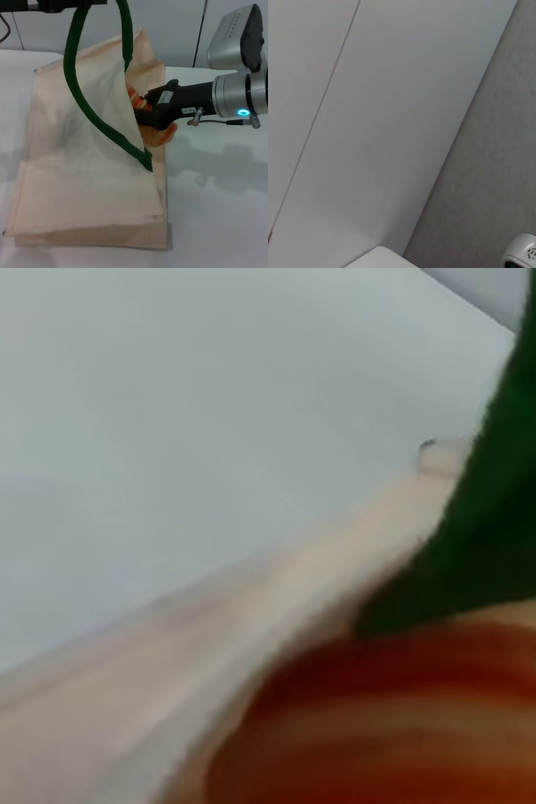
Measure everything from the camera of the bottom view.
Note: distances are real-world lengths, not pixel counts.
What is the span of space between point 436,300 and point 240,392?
11.9cm

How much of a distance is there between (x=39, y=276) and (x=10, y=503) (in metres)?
0.20

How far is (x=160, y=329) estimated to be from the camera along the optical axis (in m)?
0.63

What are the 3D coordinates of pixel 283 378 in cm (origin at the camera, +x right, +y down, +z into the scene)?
(0.7, -6.4, 59.6)

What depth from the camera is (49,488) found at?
1.724ft

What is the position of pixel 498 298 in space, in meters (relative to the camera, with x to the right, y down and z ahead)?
(0.103, -0.107, 0.661)

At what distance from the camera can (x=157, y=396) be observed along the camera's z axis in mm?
583

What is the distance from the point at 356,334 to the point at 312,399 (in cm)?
6.0

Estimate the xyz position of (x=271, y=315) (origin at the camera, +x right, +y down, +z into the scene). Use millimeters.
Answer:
(2, -97, 642)

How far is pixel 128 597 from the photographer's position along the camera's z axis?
1.550ft

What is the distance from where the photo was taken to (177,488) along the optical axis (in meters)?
0.53

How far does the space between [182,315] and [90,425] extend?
10.3cm

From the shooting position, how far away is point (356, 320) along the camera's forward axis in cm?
63.7

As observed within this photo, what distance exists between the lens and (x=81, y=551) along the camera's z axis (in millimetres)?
493

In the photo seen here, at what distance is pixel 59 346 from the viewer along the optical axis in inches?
24.35

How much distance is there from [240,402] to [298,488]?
66mm

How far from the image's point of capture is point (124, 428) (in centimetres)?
56.1
